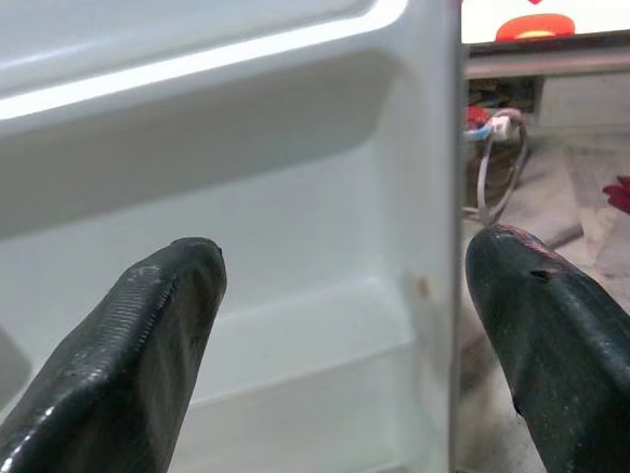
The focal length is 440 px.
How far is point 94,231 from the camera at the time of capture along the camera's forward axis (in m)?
0.258

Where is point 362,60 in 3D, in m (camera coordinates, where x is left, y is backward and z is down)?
(-0.021, -0.198, -0.080)

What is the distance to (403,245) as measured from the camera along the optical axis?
282 mm

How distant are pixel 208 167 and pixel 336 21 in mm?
104

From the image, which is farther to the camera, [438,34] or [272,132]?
[272,132]

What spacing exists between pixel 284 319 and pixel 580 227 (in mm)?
1330

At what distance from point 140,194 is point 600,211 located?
60.06 inches

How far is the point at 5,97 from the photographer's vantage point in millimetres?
190

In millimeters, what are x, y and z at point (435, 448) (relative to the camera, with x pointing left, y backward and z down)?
(-111, -404, 196)

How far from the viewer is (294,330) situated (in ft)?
1.011

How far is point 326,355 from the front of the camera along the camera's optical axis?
292mm

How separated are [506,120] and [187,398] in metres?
1.441

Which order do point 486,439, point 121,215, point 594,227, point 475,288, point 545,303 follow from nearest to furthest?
1. point 545,303
2. point 475,288
3. point 121,215
4. point 486,439
5. point 594,227

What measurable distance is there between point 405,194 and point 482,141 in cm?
115.4

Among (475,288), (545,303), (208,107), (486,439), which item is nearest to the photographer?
(545,303)

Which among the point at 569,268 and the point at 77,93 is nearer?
the point at 569,268

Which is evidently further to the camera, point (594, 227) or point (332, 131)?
point (594, 227)

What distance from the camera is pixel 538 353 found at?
2.86 inches

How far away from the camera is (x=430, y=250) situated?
0.256 metres

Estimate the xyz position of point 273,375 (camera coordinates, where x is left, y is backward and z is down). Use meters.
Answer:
(0.027, -0.287, 0.090)

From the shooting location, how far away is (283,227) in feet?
0.921

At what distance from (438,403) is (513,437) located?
25.06 inches

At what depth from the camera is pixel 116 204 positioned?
24.9 centimetres
